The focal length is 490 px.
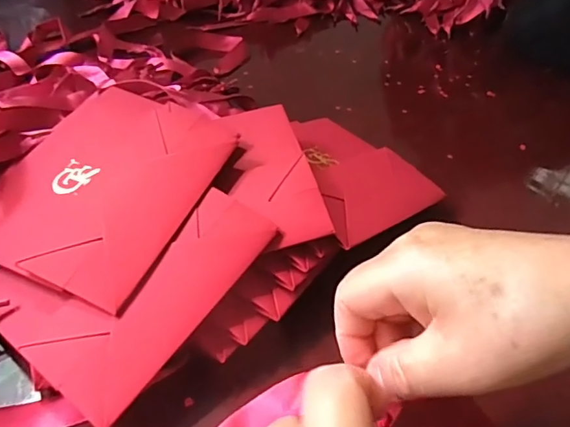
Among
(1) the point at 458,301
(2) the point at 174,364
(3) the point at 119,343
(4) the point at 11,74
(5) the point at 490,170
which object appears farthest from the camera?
(4) the point at 11,74

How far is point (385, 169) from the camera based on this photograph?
16.02 inches

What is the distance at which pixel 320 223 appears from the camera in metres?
0.32

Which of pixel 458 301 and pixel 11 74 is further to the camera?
pixel 11 74

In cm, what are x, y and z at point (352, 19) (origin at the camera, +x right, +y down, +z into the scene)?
(10.5, -29.9, 73.4)

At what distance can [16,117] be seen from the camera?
0.40m

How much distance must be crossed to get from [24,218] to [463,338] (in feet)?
0.90

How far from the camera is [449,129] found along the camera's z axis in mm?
516

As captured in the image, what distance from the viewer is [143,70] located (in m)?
0.50

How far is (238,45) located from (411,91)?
22.5cm

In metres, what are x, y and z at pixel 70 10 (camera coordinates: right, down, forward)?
(-0.344, -0.327, 0.783)

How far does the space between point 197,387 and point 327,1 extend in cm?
63.4

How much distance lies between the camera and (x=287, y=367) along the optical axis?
308mm

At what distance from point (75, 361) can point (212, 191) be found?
0.12m

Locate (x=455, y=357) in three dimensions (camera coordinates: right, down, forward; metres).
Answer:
(0.063, 0.053, 0.186)

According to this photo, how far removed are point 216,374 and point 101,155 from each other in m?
0.17

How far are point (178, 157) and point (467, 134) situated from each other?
12.80 inches

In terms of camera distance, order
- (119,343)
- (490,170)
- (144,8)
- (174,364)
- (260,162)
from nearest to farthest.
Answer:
(119,343)
(174,364)
(260,162)
(490,170)
(144,8)

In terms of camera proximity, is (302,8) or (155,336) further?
(302,8)

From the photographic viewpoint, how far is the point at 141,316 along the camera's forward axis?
282 millimetres

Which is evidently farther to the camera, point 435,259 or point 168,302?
point 168,302

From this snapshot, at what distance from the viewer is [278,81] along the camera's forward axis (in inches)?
22.58

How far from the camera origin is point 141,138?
0.35 m
